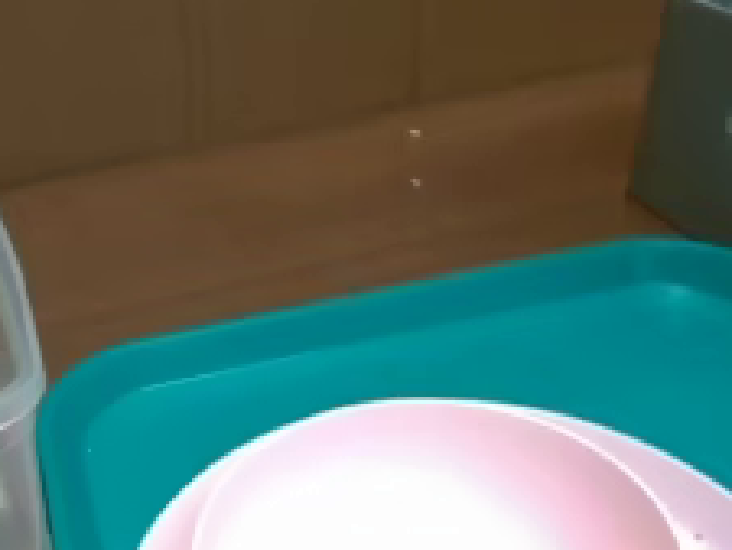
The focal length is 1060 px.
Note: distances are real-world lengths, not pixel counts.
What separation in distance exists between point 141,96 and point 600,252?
0.271 metres

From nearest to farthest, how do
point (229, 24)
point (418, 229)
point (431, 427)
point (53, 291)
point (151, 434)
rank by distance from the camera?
point (431, 427)
point (151, 434)
point (53, 291)
point (418, 229)
point (229, 24)

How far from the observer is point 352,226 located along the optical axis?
1.763 feet

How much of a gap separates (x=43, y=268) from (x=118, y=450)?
0.514 feet

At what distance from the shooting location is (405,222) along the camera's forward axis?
1.771 feet

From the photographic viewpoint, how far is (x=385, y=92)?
2.164ft

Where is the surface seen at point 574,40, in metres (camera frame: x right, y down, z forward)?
(0.124, -0.144, 0.700)

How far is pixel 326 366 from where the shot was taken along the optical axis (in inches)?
16.77

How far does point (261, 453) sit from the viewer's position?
296mm

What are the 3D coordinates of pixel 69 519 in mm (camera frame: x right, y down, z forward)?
(-98, 82, 339)

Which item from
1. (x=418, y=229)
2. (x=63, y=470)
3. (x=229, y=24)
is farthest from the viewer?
(x=229, y=24)

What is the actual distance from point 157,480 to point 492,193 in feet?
0.876

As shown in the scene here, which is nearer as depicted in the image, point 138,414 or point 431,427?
point 431,427

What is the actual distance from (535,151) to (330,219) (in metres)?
0.132

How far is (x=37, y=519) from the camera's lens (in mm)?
267

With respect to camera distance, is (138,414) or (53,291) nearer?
(138,414)

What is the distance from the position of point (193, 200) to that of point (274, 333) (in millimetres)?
163

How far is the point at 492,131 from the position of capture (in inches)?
24.99

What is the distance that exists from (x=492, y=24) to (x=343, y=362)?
31.7 cm

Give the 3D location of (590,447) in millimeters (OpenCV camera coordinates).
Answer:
(59, 47, 302)

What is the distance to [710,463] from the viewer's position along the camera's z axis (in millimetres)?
380

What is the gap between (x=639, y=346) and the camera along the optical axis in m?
0.439

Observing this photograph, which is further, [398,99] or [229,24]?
[398,99]
